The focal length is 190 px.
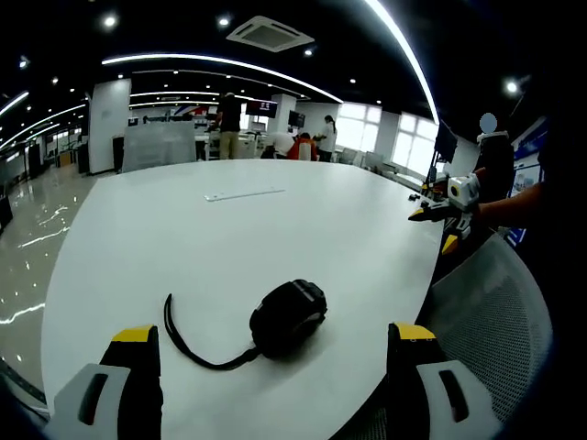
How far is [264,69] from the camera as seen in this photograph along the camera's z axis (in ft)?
12.369

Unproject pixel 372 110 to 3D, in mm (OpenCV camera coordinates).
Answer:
(2809, -3862, 4788)

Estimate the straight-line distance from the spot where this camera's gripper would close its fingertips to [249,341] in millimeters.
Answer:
126

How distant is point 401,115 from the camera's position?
4.183m

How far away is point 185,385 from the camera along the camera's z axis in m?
0.140

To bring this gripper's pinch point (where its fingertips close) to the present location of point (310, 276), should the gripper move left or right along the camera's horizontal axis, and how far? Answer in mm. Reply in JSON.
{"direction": "right", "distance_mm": 42}

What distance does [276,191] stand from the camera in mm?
669

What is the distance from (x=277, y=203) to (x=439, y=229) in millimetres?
671

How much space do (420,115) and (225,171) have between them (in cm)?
609.7

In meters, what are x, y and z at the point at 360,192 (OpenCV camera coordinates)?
(0.348, -0.180, 0.820)

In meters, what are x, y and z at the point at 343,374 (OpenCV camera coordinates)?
(0.070, 0.168, 0.178)

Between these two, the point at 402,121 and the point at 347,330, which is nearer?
the point at 347,330

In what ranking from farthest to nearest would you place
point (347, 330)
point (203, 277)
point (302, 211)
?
point (302, 211) > point (203, 277) > point (347, 330)

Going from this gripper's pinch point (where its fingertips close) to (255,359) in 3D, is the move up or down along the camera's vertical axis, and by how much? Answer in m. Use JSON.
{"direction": "down", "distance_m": 0.088}

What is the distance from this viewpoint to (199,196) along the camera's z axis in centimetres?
55.7

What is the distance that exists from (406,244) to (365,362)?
1.281ft

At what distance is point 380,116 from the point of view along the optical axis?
4.689 metres

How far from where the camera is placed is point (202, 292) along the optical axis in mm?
259

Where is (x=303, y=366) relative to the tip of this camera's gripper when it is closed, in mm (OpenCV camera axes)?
(19, 96, 71)

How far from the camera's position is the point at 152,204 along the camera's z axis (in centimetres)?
47.5

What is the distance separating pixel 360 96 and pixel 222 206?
6.359m

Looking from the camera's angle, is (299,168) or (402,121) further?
(402,121)

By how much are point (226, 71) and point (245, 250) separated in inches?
227.53

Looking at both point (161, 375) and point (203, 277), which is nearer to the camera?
point (161, 375)

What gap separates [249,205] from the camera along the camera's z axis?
0.535 metres

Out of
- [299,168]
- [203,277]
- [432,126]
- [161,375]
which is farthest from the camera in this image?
[432,126]

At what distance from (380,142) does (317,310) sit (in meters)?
6.249
